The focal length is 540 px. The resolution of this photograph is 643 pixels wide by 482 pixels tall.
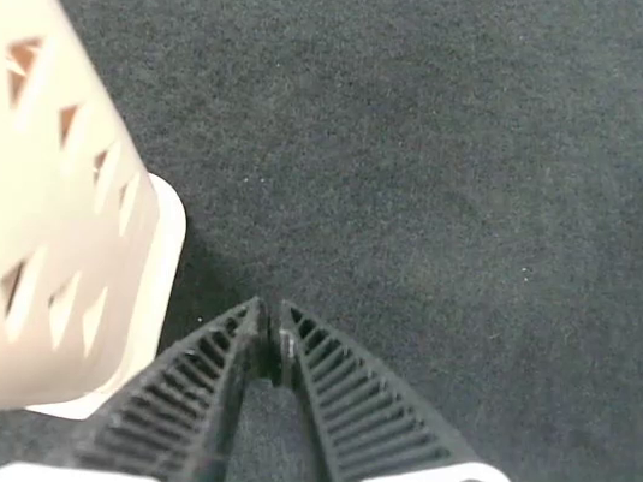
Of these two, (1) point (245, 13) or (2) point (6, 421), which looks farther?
(1) point (245, 13)

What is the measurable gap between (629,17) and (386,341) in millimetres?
153

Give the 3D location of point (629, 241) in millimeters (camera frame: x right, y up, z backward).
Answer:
(100, 0, -177)

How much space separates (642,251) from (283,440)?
0.128 m

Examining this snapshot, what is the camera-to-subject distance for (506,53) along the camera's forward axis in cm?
19.3

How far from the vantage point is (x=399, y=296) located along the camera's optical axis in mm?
165

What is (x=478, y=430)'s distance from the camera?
15.6 cm

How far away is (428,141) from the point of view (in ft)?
0.592

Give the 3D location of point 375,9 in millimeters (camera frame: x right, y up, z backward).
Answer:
(19, 83, -193)

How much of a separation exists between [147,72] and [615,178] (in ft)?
0.524

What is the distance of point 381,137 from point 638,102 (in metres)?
0.094

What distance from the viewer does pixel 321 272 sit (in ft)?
0.541

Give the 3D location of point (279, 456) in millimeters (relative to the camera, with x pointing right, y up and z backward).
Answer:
(-11, -59, -149)

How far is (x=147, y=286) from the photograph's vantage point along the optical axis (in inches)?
5.82

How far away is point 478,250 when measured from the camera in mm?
171

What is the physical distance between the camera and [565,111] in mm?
188

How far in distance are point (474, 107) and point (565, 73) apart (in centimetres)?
3.7

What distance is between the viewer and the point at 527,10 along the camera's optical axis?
0.652 ft

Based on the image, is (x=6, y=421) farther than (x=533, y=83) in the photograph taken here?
No

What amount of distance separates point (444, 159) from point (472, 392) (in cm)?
7.4
